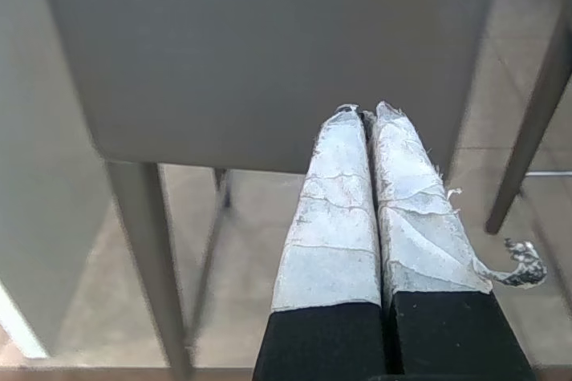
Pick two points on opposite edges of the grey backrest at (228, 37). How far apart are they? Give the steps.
Actual span ≈ 34.8 cm
Opposite edges: (58, 28), (478, 51)
Span in the image = √((478 − 58)² + (51 − 28)²) = 421 px
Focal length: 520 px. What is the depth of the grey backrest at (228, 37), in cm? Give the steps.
Depth = focal length × actual span ÷ span in the image = 520 × 34.8 ÷ 421 = 43.0 cm
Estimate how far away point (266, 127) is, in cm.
48.8
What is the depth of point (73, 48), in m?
0.447
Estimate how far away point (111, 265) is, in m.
1.057
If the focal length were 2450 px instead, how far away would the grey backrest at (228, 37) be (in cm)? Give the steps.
Depth = focal length × actual span ÷ span in the image = 2450 × 34.8 ÷ 421 = 202.5 cm
